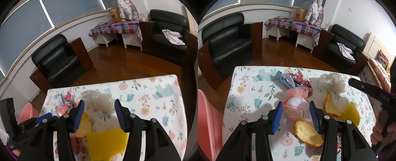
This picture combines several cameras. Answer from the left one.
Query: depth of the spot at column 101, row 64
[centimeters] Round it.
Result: 126 cm
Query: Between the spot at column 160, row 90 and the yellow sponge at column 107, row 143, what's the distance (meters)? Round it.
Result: 0.17 m
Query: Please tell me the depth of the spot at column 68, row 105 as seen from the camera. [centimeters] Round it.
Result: 20 cm
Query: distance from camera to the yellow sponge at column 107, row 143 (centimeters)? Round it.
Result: 10 cm
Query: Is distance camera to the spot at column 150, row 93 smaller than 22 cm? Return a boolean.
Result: True
